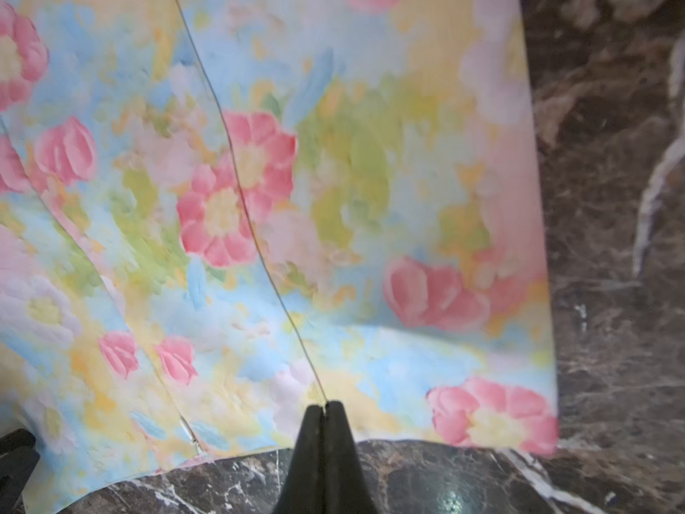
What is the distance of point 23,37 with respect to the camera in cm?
12.7

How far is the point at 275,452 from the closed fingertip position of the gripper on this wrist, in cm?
9.8

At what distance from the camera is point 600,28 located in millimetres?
95

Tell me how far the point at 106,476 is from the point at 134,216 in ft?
0.660

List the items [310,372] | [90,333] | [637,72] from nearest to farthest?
1. [637,72]
2. [310,372]
3. [90,333]

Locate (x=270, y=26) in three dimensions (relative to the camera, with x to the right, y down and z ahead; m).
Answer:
(-0.027, -0.081, 0.106)

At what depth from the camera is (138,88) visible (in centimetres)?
12.2

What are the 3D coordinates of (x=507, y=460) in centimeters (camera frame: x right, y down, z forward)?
(7.6, 8.8, 13.8)

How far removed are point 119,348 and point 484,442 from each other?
0.668 feet

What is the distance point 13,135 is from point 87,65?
61 millimetres

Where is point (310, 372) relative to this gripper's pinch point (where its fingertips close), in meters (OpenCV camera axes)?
(-0.010, 0.004, 0.050)

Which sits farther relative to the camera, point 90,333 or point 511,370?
point 90,333

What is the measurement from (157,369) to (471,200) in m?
0.185

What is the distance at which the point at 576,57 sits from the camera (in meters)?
0.098

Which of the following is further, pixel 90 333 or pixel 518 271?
pixel 90 333

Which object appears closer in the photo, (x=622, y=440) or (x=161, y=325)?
(x=622, y=440)

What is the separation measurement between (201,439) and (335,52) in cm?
20.7

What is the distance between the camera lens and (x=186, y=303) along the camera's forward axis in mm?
145

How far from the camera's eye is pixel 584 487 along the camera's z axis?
0.134 m

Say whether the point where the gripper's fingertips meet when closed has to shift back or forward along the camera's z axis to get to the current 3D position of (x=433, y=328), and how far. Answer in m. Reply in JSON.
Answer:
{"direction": "forward", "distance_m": 0.032}

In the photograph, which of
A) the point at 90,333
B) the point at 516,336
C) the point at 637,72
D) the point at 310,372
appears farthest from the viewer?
the point at 90,333

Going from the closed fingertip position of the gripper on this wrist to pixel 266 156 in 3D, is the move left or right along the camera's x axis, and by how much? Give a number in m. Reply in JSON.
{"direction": "left", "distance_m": 0.026}

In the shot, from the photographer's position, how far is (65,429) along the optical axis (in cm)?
19.9

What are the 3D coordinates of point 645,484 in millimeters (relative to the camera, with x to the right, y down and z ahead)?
(126, 89, 128)

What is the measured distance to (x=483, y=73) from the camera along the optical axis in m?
0.102

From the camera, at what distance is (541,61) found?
10.0 centimetres
